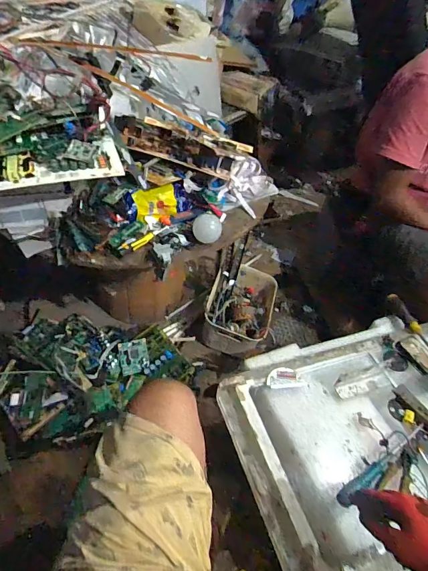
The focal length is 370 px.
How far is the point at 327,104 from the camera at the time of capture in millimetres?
1943

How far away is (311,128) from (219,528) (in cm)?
188.7

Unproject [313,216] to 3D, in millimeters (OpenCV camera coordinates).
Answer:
(422, -292, 1575)

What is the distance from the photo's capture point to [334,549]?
1.995ft

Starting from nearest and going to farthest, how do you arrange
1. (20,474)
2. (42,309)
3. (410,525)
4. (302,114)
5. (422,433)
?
(410,525) < (422,433) < (20,474) < (42,309) < (302,114)

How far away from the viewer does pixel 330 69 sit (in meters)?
1.89

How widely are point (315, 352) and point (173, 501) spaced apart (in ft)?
1.56

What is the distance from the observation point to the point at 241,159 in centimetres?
93.6

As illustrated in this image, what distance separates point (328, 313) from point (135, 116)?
3.381ft

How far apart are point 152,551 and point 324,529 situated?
0.30 metres

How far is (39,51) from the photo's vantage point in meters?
0.75

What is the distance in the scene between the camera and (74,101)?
28.61 inches

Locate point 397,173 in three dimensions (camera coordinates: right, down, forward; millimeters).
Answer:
(531, -324, 1080)

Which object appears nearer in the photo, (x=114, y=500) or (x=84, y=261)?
(x=114, y=500)

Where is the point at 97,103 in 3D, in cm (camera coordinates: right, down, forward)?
(-22.9, -35.6, 73.1)

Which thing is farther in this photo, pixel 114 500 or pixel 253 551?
pixel 253 551

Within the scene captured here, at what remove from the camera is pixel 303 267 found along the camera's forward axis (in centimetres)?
163.3

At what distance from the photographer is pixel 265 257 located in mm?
1567

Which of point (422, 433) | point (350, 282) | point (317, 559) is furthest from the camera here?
point (350, 282)

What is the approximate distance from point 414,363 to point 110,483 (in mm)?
718

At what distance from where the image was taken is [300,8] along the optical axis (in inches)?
74.06

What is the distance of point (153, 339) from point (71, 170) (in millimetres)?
595

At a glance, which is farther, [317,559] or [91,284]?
[91,284]
